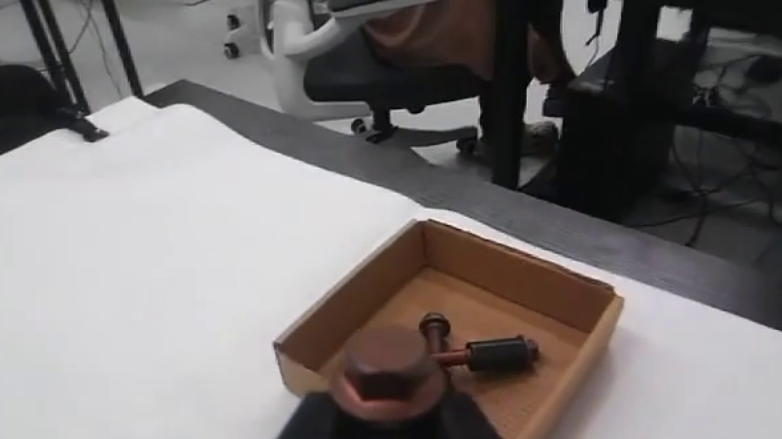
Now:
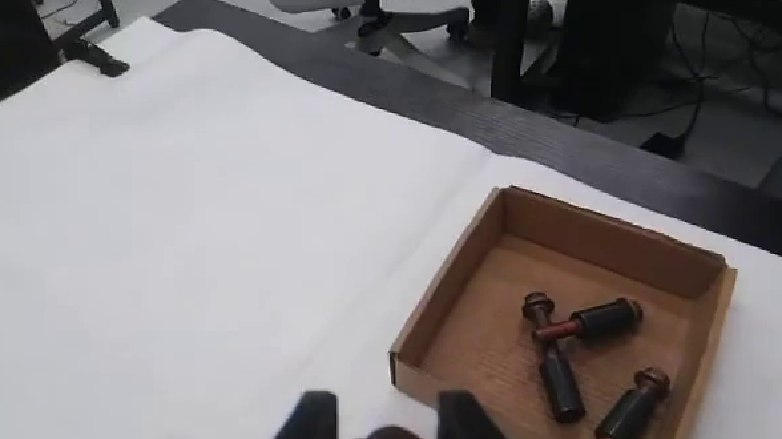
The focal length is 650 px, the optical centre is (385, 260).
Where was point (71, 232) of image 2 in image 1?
[18, 263]
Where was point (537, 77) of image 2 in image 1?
[538, 187]
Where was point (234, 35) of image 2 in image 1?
[206, 110]
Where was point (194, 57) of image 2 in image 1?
[168, 128]
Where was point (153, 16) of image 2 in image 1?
[142, 97]
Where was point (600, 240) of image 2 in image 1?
[503, 273]
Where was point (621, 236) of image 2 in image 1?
[520, 267]
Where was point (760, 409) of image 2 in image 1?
[647, 433]
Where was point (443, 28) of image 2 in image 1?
[453, 144]
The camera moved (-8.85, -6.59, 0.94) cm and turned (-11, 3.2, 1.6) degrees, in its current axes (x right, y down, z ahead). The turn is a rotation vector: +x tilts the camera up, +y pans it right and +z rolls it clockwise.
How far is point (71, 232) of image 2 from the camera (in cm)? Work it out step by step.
In image 1: (18, 263)
Lens distortion: small
Corrected for the turn = (18, 263) rotated by (11, -3.2, -1.6) degrees = (-40, 146)
Disparity in x = -40 − 71 = -111 px
Pixels from centre = -40 − 385 = -425 px
Depth = (focal length × move right − pixels from centre × move ahead) ÷ disparity = (650 × (-8.85) − (-425) × 0.94) ÷ (-111) = (-5752.5 − (-399.5)) ÷ (-111) = -5353 ÷ (-111) = 48.2 cm
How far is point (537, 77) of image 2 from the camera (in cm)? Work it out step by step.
In image 1: (538, 187)
Lens distortion: small
Corrected for the turn = (538, 187) rotated by (11, -3.2, -1.6) degrees = (502, 54)
Disparity in x = 502 − 537 = -35 px
Pixels from centre = 502 − 385 = 117 px
Depth = (focal length × move right − pixels from centre × move ahead) ÷ disparity = (650 × (-8.85) − 117 × 0.94) ÷ (-35) = (-5752.5 − 109.98) ÷ (-35) = -5862.48 ÷ (-35) = 167.5 cm
